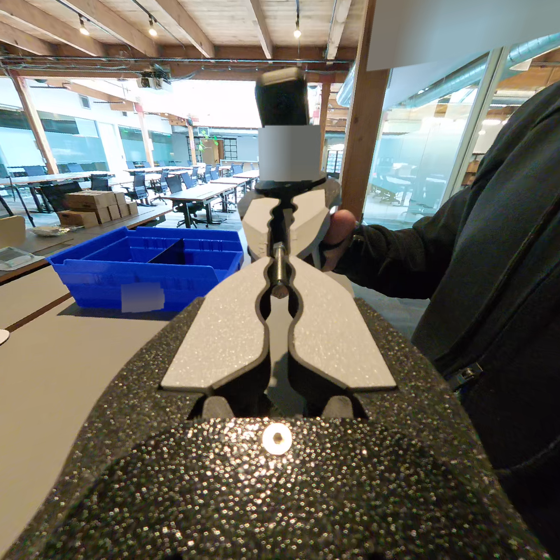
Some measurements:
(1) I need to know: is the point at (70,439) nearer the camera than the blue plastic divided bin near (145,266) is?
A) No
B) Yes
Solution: B
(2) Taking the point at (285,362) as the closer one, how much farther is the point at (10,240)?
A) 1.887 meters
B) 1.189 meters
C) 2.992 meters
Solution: B
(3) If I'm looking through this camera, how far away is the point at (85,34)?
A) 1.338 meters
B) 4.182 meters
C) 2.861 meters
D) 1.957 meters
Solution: B
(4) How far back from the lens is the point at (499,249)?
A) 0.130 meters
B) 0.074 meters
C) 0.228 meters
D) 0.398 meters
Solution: C
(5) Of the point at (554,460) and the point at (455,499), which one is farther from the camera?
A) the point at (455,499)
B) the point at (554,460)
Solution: B
